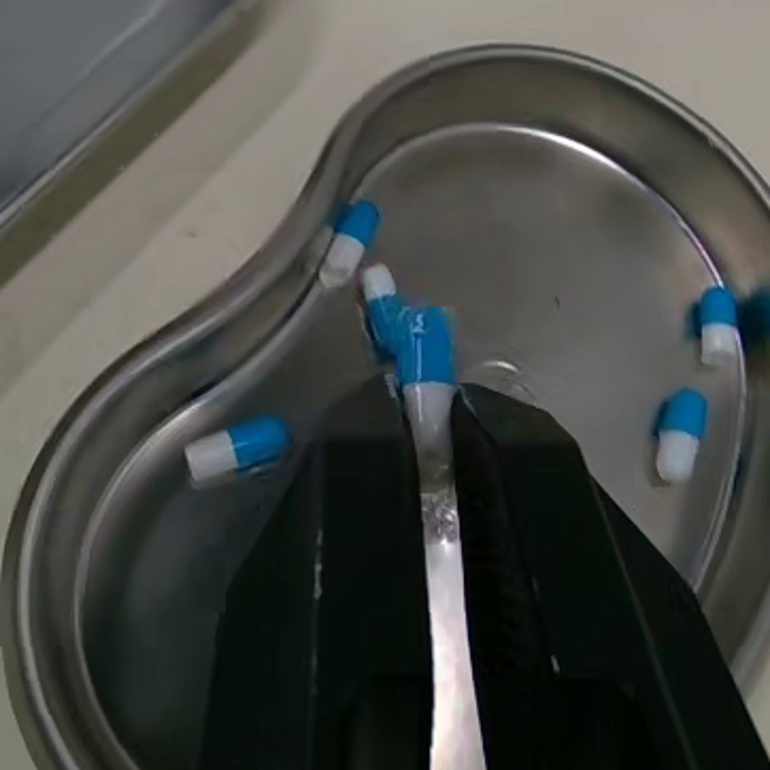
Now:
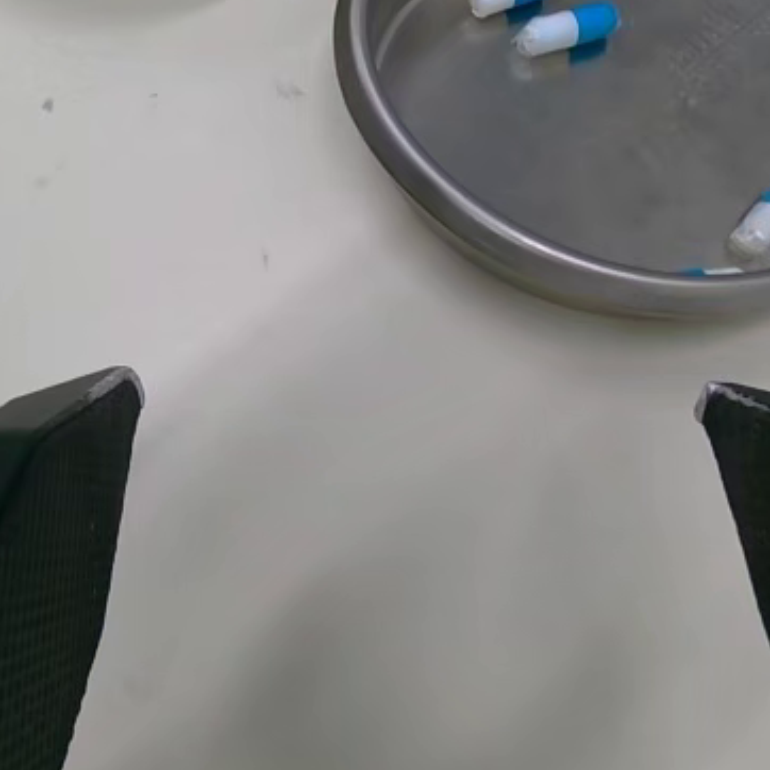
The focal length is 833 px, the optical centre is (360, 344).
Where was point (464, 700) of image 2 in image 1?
out of view
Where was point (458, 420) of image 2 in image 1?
out of view
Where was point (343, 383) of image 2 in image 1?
out of view
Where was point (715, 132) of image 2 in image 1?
hidden
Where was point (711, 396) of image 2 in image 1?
on the gripper
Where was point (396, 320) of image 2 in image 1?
out of view
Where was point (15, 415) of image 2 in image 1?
on the gripper
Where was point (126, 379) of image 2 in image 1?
out of view
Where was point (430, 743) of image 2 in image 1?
out of view
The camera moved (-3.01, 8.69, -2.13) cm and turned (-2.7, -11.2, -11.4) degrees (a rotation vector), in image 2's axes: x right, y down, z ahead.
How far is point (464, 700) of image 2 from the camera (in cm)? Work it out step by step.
Same point in image 1: out of view, so can't triangulate
Depth ≈ 13.0 cm
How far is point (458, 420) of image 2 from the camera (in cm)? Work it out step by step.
Same point in image 1: out of view, so can't triangulate
Depth ≈ 15.0 cm
